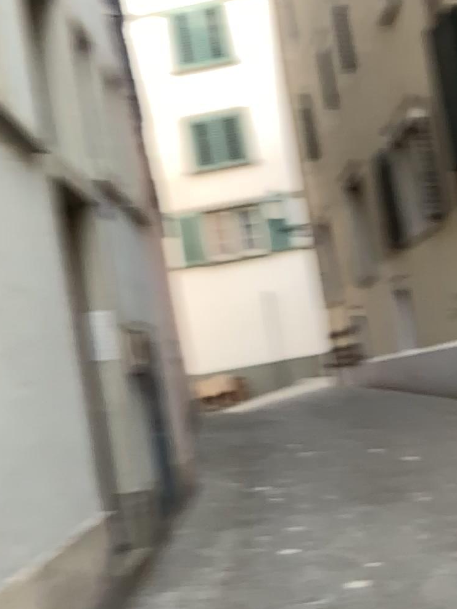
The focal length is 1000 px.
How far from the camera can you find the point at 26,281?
446 cm

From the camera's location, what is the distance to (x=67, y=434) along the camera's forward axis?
4.81m

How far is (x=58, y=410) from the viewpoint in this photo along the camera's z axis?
4.67m

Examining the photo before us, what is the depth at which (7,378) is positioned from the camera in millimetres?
3834

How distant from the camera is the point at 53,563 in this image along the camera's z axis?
4.06 metres

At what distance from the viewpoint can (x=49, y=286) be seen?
503 centimetres
